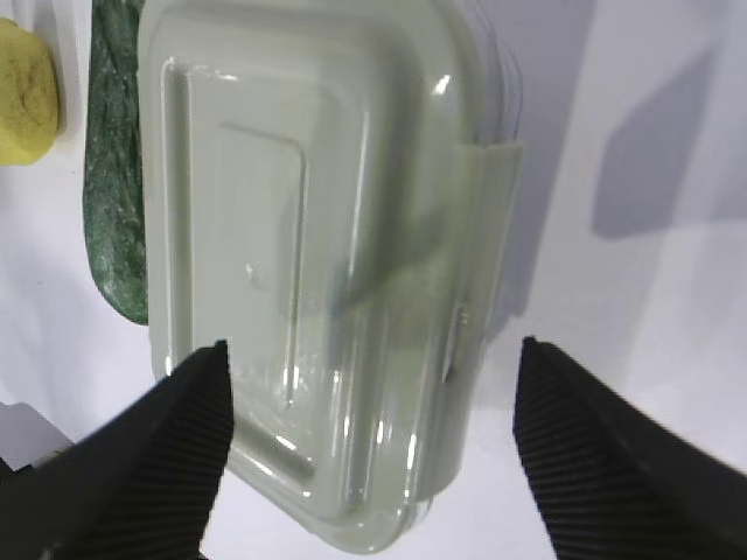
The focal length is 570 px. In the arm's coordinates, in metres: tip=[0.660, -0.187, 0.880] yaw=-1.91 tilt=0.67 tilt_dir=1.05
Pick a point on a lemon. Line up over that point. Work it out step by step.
Lemon: pixel (29, 111)
Going straight down, the gripper lands at: (384, 369)
Error right in the picture ≈ -0.240 m
Error up in the picture ≈ 0.043 m
Picture right, in the arm's axes = (cos(yaw), sin(yaw)) = (cos(-1.91), sin(-1.91)) = (-0.333, -0.943)
Picture up, in the arm's axes = (-sin(yaw), cos(yaw)) = (0.943, -0.333)
Move = error right · picture right + error up · picture up = -0.240 · (-0.333, -0.943) + 0.043 · (0.943, -0.333) = (0.120, 0.212) m
Goal = tip + move = (0.660, -0.187) + (0.120, 0.212) = (0.780, 0.025) m
Length of the move = √(0.120² + 0.212²) = 0.244 m
Lined up before moving (within 0.02 m)? 0.244 ≥ 0.02, so no
